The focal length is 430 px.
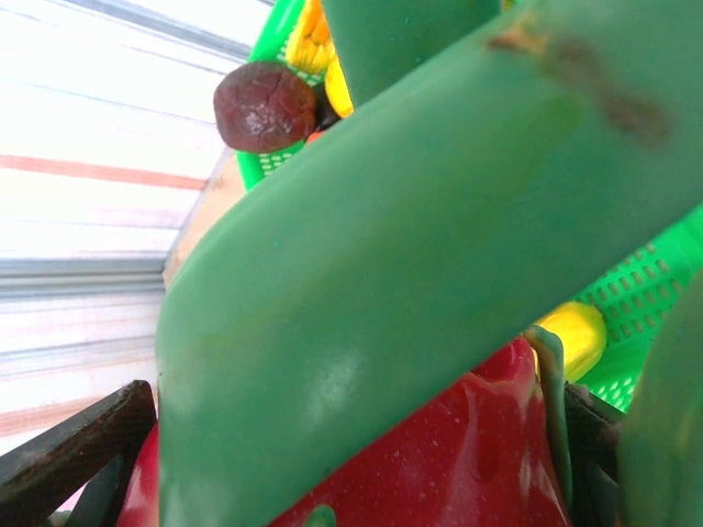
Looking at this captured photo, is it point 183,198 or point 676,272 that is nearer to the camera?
point 676,272

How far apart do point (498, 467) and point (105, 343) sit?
911 millimetres

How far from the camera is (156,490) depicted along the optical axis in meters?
0.074

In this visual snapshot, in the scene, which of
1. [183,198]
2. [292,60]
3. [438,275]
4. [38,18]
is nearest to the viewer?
[438,275]

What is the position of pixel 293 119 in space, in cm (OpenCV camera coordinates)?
(-4.3, -11.1, 33.7)

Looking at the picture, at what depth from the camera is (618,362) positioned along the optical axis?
0.238 metres

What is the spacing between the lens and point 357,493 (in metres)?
0.063

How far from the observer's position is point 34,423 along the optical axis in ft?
2.324

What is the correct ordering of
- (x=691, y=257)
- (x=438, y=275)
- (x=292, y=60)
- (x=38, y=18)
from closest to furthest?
(x=438, y=275) < (x=691, y=257) < (x=292, y=60) < (x=38, y=18)

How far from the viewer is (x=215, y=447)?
6.0cm

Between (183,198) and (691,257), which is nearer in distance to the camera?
(691,257)

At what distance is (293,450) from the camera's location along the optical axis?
5.6 centimetres

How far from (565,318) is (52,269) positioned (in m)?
0.882

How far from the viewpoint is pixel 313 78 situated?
1.203 feet

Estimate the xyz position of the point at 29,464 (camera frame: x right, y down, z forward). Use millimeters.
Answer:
(-45, 29, 60)

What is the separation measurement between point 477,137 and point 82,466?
7.8 cm

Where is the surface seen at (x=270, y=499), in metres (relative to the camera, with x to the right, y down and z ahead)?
(-0.010, 0.032, 0.057)

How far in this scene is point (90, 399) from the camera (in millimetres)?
768

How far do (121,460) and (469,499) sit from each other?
6.3cm

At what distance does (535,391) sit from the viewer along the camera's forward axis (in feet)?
0.264

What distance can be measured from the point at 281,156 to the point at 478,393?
36.6 cm
